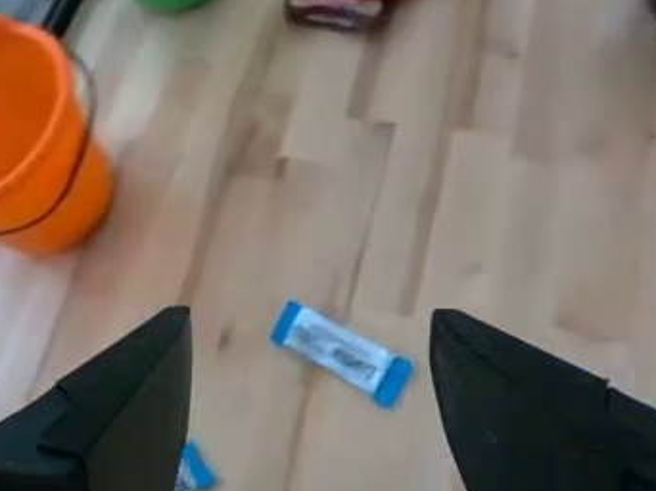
Relative to where the gripper currently aims, the blue-and-white bar located at x=342, y=353 lies 0.046 m right and 0.166 m down.
Seen from the camera, the blue-and-white bar located at x=342, y=353 lies at a depth of 0.414 m.
